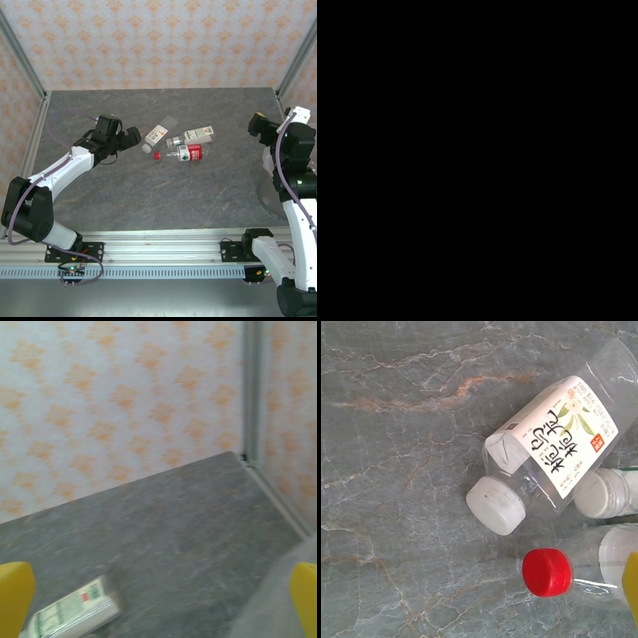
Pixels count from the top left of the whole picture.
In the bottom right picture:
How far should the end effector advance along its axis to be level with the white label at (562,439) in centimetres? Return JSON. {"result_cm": 13.6}
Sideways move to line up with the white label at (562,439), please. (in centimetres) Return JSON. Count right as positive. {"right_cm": 6.8}
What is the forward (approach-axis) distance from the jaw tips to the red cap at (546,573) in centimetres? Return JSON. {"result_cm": 8.3}
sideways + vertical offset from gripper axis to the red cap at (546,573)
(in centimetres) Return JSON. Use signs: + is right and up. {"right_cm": 5.3, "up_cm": -9.2}
